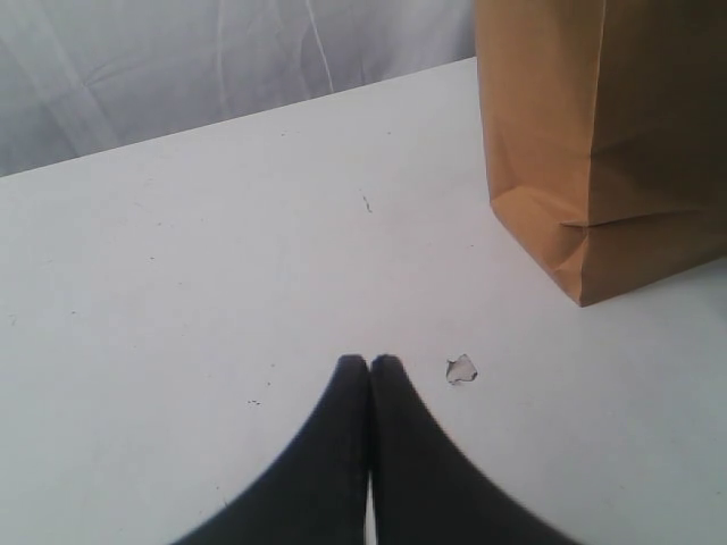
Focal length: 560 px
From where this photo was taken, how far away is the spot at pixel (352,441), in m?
0.083 metres, roughly.

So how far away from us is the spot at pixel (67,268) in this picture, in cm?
Close to 55.5 centimetres.

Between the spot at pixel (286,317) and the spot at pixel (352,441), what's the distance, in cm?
37.4 centimetres or so.

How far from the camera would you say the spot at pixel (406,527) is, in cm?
Approximately 6.2 centimetres.

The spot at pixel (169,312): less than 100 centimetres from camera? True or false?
true

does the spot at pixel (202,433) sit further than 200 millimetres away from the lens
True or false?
true

